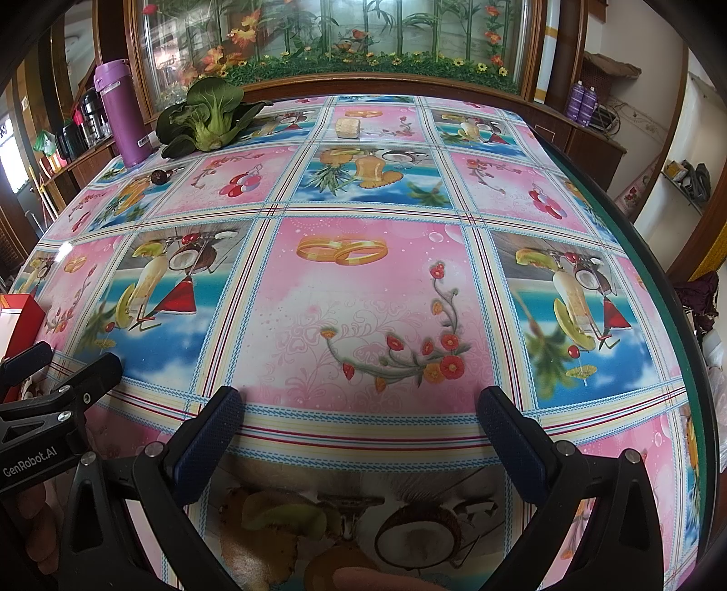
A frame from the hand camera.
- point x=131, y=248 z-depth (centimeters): 17.7
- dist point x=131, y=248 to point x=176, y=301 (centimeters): 10.2
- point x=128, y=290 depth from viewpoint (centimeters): 15.1
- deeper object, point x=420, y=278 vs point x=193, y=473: point x=420, y=278
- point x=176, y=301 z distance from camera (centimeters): 14.5
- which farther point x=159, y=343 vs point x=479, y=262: point x=479, y=262
